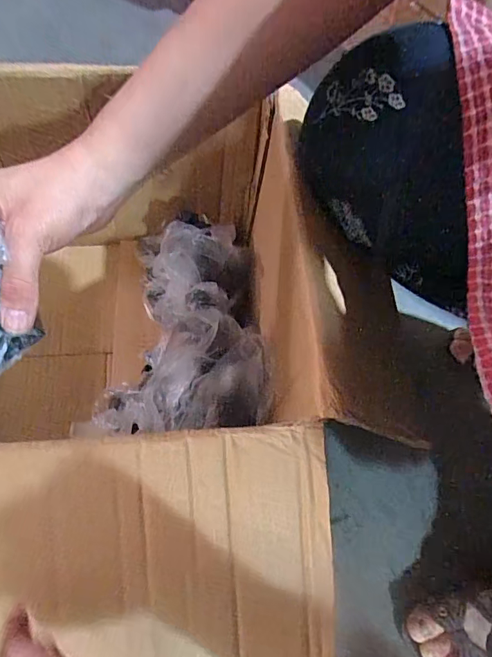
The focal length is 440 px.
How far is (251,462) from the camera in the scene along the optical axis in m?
0.275

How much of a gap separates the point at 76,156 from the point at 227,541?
26.8 cm

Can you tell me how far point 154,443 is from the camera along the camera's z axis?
26.5 centimetres

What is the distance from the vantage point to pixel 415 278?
1.318ft

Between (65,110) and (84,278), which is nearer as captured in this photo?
(65,110)

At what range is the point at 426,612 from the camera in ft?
1.405

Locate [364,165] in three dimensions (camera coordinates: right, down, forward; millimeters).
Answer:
(84, -115, 344)

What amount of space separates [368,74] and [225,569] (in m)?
0.338

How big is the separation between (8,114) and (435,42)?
0.412 meters

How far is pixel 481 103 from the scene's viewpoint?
29.9 cm

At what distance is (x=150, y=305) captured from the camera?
1.874ft

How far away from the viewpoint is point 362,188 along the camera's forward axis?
0.355 meters

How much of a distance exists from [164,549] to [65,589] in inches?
2.55

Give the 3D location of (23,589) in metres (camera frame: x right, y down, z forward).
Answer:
(-0.135, 0.158, 0.240)

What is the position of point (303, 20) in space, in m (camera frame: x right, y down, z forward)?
(0.033, -0.185, 0.299)

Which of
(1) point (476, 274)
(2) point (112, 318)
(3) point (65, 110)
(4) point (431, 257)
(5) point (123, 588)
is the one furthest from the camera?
(2) point (112, 318)

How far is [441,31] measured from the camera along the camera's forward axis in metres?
0.313

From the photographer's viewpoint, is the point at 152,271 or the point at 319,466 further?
the point at 152,271

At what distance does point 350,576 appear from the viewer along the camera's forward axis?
480 mm

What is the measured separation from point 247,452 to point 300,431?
36mm

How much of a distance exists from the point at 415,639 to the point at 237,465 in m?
0.316

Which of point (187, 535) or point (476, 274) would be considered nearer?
point (187, 535)

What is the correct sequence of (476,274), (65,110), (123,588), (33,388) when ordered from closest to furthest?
(123,588) → (476,274) → (65,110) → (33,388)
